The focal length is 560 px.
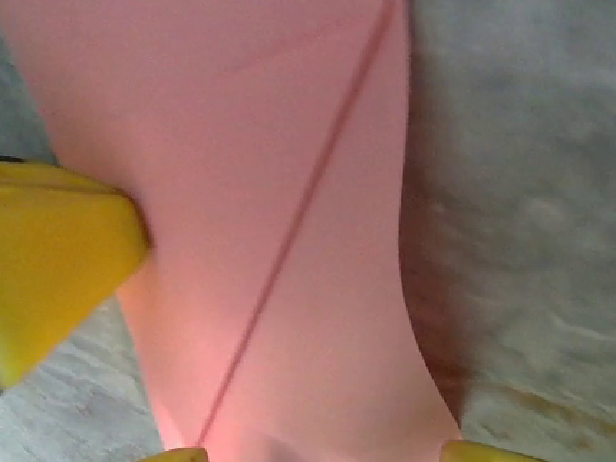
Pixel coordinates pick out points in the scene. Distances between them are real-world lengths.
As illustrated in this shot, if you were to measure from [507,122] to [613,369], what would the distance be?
34 mm

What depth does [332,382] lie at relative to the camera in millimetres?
102

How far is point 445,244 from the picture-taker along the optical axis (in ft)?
0.254

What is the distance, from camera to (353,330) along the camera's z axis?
0.310 ft

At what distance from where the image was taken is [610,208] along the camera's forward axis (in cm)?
6.2

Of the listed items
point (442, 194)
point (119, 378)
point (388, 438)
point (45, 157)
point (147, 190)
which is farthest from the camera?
point (119, 378)

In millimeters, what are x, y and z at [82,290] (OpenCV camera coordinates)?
(-45, 12, 112)

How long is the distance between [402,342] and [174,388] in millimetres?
75

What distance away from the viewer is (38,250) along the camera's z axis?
0.105m

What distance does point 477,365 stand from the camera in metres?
0.081

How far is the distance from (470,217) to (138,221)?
75mm

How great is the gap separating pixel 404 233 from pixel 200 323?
6.0 centimetres

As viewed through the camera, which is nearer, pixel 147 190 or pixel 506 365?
pixel 506 365

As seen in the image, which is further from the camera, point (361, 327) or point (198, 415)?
point (198, 415)

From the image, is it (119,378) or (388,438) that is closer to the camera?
(388,438)

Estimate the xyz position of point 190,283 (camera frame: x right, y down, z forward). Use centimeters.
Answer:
(-2.5, 1.1, 12.0)

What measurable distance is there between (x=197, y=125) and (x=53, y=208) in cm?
3.2

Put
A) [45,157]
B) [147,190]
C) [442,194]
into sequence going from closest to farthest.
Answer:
[442,194], [147,190], [45,157]

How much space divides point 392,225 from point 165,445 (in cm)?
11.2

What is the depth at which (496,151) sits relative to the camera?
0.068 metres

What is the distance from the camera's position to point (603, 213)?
0.063 meters

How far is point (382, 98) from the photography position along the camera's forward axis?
7.6cm

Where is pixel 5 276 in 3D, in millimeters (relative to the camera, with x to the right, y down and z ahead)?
(-54, 8, 100)
